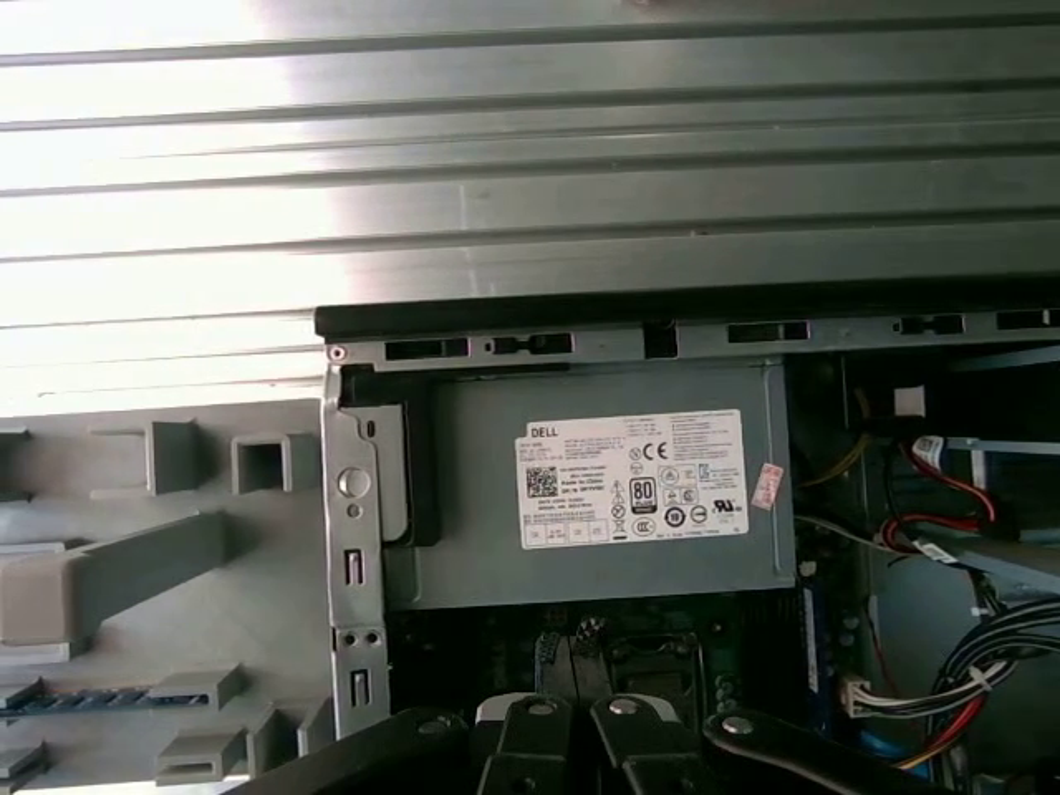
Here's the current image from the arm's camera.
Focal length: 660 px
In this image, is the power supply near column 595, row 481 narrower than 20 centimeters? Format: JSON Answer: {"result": true}
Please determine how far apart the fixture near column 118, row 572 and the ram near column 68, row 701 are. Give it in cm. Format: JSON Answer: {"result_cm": 15.5}
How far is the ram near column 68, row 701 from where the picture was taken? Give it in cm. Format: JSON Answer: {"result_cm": 35.2}
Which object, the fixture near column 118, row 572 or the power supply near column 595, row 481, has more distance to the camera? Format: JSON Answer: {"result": "fixture"}
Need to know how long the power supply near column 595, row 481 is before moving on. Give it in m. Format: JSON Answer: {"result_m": 0.116}
